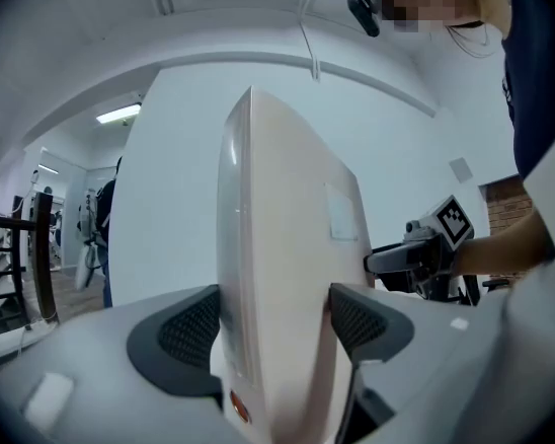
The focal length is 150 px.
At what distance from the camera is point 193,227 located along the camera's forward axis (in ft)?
1.841

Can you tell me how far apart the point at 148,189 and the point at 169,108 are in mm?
447

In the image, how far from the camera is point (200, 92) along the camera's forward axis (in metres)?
0.604

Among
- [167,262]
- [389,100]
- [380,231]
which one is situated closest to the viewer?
[167,262]

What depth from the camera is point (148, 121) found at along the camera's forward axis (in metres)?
0.557

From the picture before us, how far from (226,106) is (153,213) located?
603 millimetres

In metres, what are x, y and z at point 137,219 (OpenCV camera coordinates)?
(-0.609, -0.002, 0.527)

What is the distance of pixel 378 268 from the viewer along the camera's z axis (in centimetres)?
18.1

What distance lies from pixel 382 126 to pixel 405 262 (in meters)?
0.984

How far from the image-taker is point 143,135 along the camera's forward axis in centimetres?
55.0

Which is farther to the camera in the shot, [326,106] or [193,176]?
[326,106]

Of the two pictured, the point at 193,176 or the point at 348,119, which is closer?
the point at 193,176

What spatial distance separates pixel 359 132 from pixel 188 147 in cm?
86.8

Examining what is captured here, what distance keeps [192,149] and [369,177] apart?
844mm

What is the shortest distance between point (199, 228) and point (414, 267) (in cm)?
63.4

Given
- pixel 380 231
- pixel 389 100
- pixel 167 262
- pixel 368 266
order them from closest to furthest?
pixel 368 266 → pixel 167 262 → pixel 380 231 → pixel 389 100

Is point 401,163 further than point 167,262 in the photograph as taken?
Yes

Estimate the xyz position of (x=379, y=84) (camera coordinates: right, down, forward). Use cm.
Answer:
(75.5, -99.7, 74.6)

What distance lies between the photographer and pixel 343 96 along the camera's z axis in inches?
28.06

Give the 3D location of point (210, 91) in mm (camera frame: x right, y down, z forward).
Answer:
(-360, -687, 611)

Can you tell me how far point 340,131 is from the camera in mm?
681

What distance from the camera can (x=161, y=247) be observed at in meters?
0.536

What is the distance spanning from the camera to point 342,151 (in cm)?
67.0
